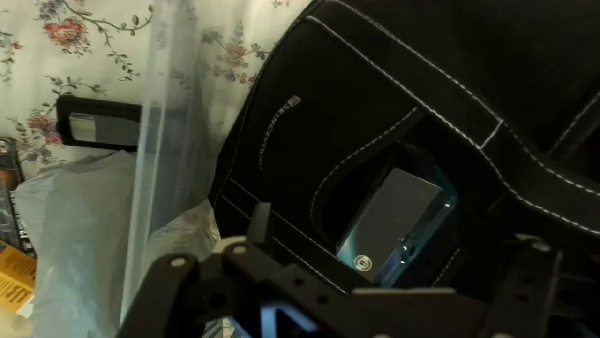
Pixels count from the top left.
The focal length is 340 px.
In camera coordinates, the grey box at (393, 217) has a depth of 244 millimetres.
The camera is separated from the black bag at (286, 133) by 316 millimetres.
The segment joining the grey box at (393, 217) and the black bag at (286, 133) has a length of 126 millimetres.
